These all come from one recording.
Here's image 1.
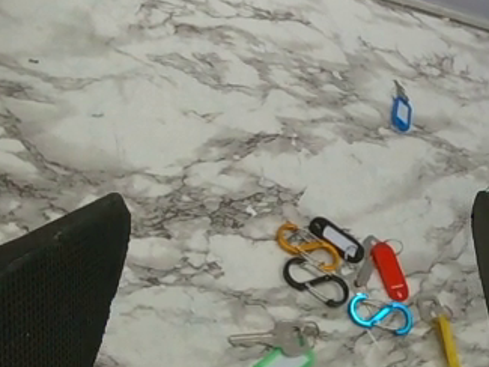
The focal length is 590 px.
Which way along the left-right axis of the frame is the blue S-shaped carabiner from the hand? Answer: right
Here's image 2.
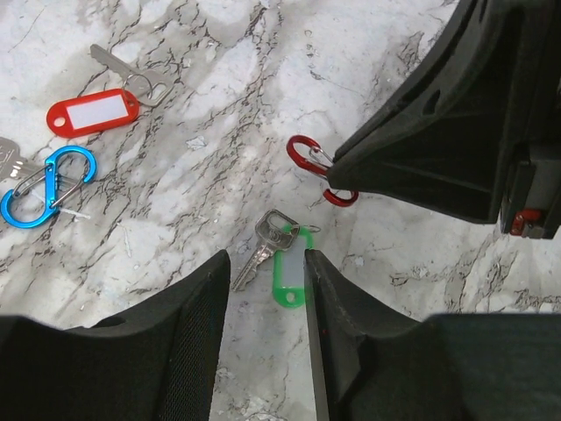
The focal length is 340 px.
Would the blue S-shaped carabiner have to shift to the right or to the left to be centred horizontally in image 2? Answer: right
